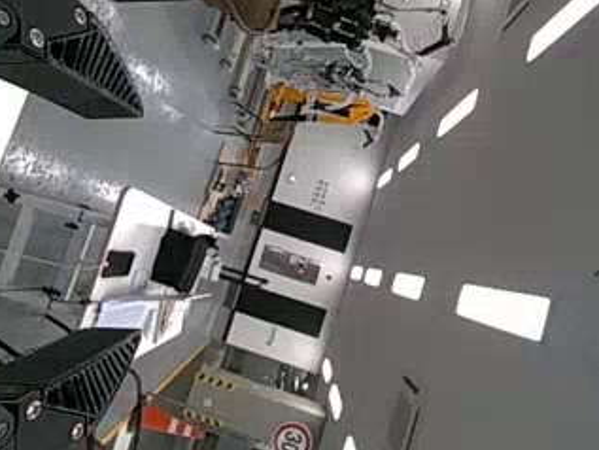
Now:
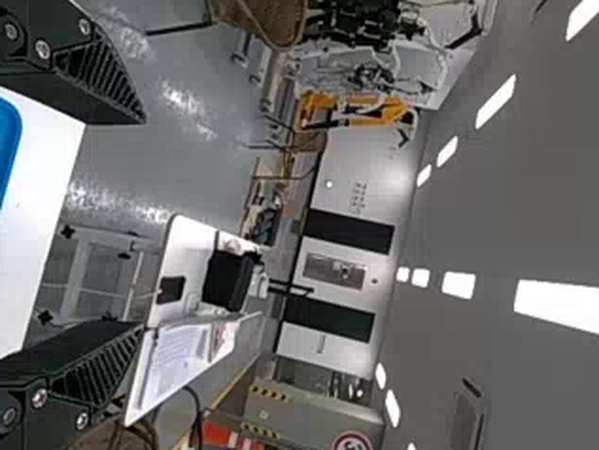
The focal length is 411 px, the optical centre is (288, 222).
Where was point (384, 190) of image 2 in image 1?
[346, 189]
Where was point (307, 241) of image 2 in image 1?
[265, 232]
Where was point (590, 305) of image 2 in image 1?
[524, 312]
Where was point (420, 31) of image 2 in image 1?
[393, 34]
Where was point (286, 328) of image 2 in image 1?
[238, 317]
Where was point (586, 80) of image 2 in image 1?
[541, 101]
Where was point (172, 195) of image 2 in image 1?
[130, 172]
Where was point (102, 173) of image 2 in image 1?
[55, 141]
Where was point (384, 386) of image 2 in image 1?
[329, 380]
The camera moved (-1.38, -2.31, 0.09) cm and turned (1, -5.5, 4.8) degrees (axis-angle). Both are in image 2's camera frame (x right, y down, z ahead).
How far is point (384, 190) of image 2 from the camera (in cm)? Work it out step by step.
Same point in image 1: (346, 189)
Lens distortion: small
Corrected for the turn = (346, 189) rotated by (-1, 5.5, -4.8) degrees = (384, 189)
Disparity in y = 189 - 190 = -1 px, too small to triangulate
Depth ~ 898.4 cm
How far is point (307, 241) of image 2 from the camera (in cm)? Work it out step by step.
Same point in image 1: (265, 232)
Lens distortion: small
Corrected for the turn = (265, 232) rotated by (-1, 5.5, -4.8) degrees = (306, 239)
Disparity in y = 239 - 241 = -2 px, too small to triangulate
Depth ~ 912.2 cm
